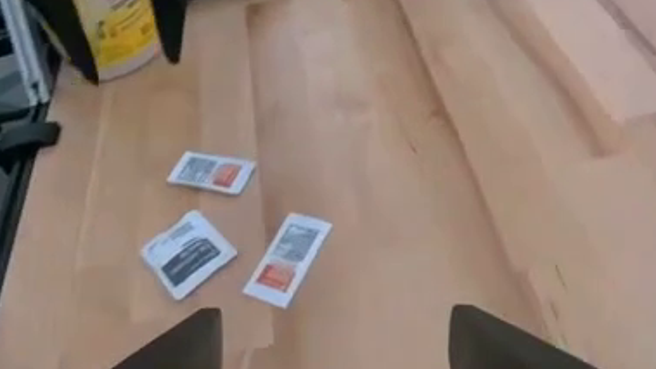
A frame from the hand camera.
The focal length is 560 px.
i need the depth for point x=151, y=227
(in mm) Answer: Looks like 387mm.
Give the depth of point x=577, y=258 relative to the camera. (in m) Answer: Close to 0.312m.
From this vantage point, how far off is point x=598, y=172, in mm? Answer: I'd estimate 349mm.
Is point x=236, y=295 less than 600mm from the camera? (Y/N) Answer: Y
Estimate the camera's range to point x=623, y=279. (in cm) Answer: 29.8cm.
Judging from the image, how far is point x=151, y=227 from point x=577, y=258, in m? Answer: It comes to 0.271m.
